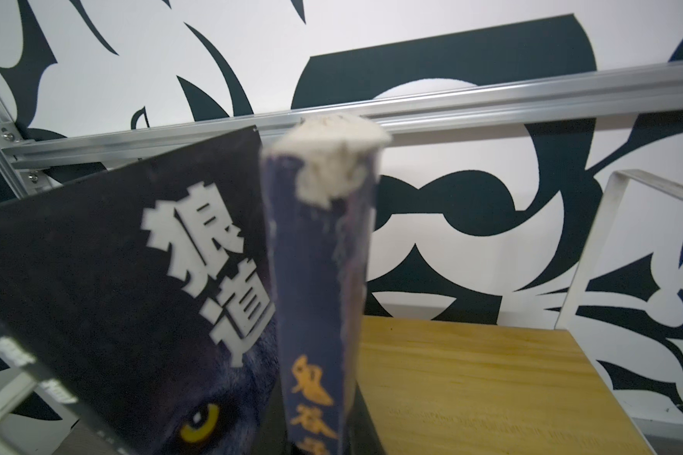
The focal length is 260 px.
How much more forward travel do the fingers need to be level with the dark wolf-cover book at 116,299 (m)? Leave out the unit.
0.018
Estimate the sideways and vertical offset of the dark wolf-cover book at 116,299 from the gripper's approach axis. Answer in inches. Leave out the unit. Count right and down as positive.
[-3.2, -0.8]
